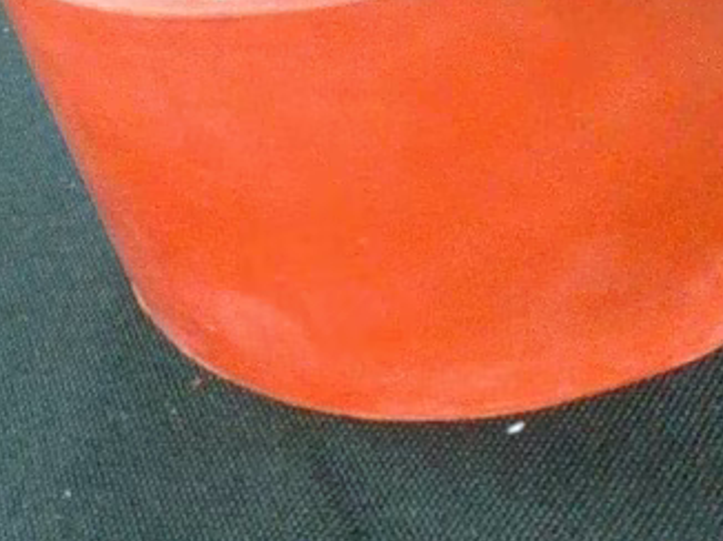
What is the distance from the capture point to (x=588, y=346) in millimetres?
132

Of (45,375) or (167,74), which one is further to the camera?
(45,375)

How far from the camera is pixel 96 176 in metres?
0.143

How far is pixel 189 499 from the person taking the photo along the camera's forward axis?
0.449 ft

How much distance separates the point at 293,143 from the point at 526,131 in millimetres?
20

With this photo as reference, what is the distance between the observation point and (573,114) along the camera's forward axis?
11.5 cm

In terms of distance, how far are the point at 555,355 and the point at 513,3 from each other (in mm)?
39

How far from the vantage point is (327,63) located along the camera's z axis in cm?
11.0

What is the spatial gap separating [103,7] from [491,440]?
0.183 ft

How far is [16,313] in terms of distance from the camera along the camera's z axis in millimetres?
166

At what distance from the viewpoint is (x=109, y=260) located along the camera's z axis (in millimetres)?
170

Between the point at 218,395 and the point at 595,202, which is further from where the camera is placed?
the point at 218,395

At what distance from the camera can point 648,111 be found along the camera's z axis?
11.7 centimetres

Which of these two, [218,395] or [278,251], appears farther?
[218,395]

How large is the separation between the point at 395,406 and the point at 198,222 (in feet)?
0.091

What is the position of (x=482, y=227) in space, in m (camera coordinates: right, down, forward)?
(0.011, -0.004, 0.121)

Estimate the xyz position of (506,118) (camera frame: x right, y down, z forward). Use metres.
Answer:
(0.012, -0.012, 0.114)

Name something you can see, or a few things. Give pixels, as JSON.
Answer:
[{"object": "red ribbed ring stand", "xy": [486, 169]}]
